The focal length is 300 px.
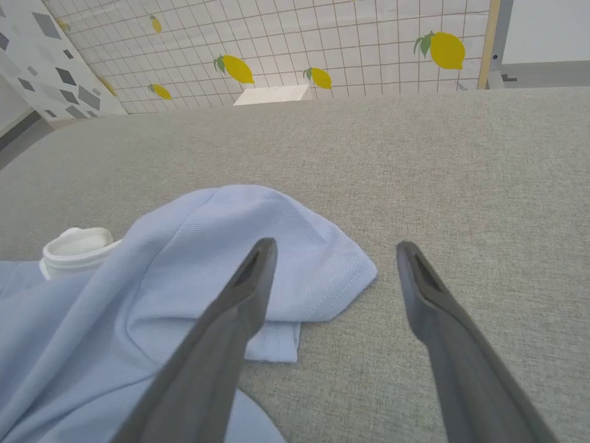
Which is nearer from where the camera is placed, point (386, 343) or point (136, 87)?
point (386, 343)

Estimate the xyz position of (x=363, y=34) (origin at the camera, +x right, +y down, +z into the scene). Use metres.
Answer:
(0.171, -0.467, 0.734)

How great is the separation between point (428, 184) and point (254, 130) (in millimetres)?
214

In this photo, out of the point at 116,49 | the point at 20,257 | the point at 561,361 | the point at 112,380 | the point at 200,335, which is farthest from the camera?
the point at 116,49

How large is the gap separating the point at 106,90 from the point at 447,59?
1.187 meters

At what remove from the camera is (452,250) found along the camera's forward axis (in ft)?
0.616

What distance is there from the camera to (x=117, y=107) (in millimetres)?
1240

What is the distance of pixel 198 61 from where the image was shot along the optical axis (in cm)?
95.9

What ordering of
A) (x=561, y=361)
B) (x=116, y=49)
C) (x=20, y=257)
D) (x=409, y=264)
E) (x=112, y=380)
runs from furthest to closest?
(x=116, y=49)
(x=20, y=257)
(x=112, y=380)
(x=561, y=361)
(x=409, y=264)

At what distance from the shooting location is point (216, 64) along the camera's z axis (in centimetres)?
94.4

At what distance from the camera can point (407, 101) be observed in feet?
1.086

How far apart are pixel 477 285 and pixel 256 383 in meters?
0.140

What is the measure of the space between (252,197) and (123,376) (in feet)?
0.384

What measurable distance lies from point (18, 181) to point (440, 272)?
1.810 ft

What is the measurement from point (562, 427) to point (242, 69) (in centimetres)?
101.8

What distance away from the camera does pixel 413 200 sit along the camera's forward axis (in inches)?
8.77

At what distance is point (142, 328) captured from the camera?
175 mm

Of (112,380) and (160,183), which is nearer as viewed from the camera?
(112,380)

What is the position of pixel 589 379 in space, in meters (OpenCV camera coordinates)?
(0.140, 0.076, 0.126)

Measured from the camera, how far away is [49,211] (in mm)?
354

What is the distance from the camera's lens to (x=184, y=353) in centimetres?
6.8

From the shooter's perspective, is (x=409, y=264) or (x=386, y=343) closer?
(x=409, y=264)

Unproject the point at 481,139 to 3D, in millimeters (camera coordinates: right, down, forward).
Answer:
(163, -72, 248)
